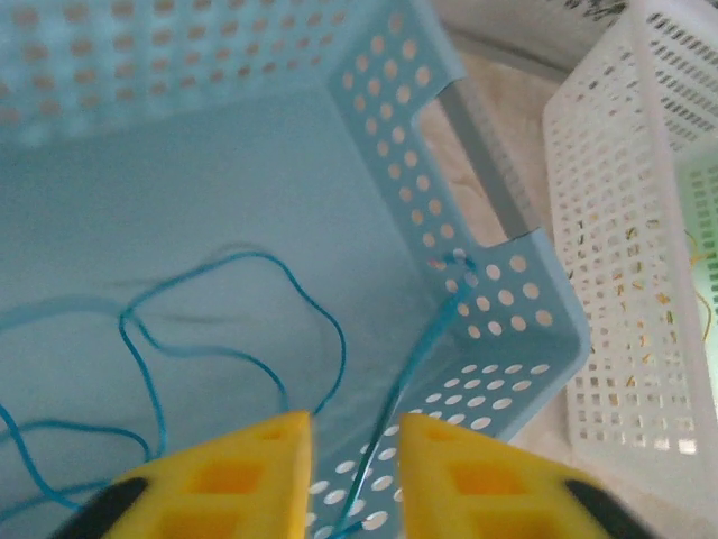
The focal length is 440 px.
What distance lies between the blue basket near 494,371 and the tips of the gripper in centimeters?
roughly 15 centimeters
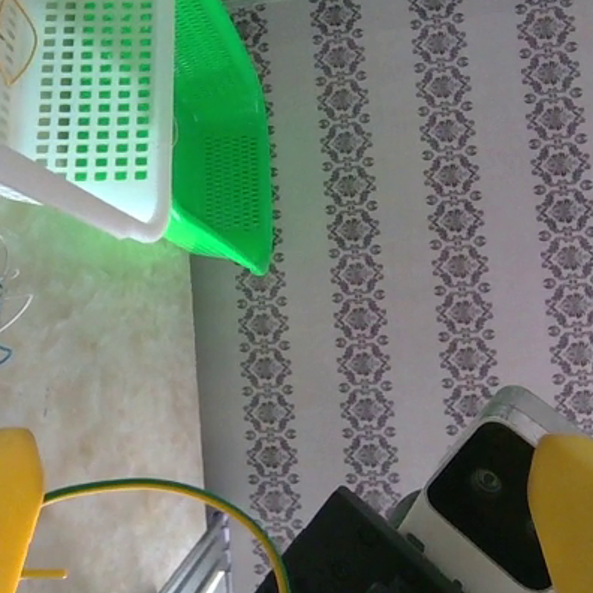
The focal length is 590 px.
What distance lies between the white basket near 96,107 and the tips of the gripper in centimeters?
roughly 38 centimeters
